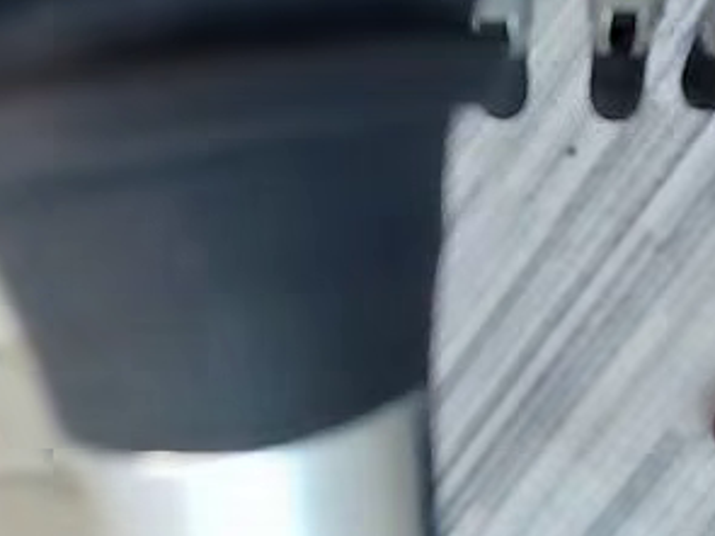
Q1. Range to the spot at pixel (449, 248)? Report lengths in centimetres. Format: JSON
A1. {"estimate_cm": 63.3}

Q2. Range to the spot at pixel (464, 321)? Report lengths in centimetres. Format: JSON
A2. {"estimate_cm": 61.3}

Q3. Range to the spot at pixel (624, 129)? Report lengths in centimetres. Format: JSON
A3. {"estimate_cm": 55.0}

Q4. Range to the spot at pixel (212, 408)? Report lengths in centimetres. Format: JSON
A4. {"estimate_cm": 6.0}

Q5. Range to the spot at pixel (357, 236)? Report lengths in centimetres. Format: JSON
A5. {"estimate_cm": 5.7}

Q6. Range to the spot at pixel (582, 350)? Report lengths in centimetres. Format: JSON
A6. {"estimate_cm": 54.3}

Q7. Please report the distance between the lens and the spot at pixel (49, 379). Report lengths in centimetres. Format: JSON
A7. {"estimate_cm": 6.5}

